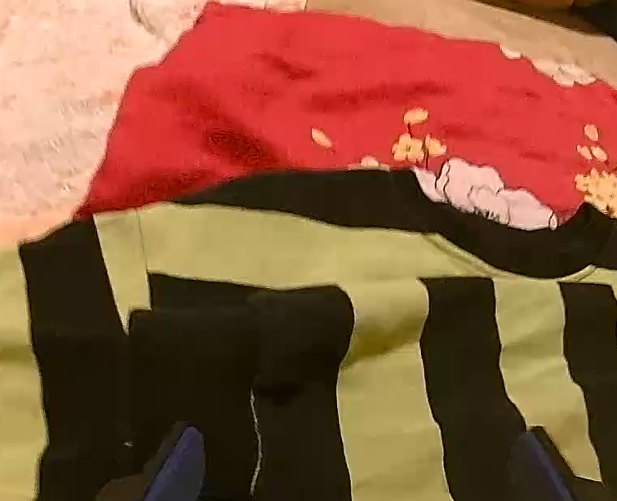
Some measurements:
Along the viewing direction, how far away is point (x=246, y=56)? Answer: Point (x=246, y=56) sits about 336 millimeters away.
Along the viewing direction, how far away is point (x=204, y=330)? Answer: Point (x=204, y=330) sits about 183 millimeters away.
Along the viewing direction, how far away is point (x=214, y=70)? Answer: Point (x=214, y=70) sits about 315 millimeters away.
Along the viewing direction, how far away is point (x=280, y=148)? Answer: Point (x=280, y=148) sits about 289 millimeters away.
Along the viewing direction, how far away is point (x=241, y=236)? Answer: Point (x=241, y=236) sits about 250 millimeters away.
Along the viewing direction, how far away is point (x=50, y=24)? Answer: Point (x=50, y=24) sits about 424 millimeters away.
